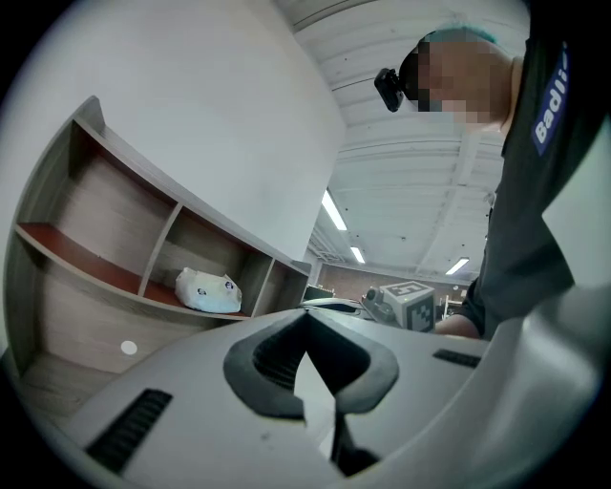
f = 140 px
> Determine whether the point at (310,322) or the point at (233,301) is closer to the camera.
The point at (310,322).
> the point at (427,265) vs the tissue pack, which is further away
The point at (427,265).
> Tell me which of the point at (420,243) and the point at (366,308) is more distant from the lens.
The point at (420,243).
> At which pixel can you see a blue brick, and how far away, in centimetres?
No blue brick in this image.
